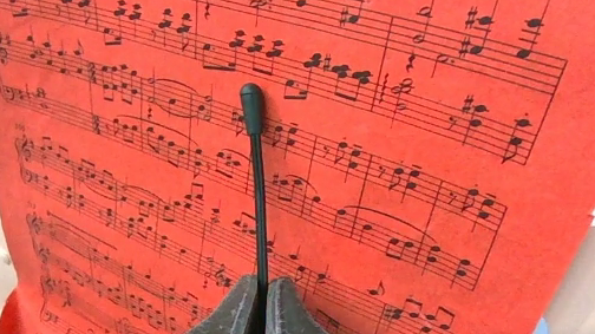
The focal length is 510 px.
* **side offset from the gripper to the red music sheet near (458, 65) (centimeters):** 4.6 right
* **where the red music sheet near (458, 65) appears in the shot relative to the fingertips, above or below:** above
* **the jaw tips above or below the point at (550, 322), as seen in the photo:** above
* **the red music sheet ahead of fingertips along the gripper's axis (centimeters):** 2.3
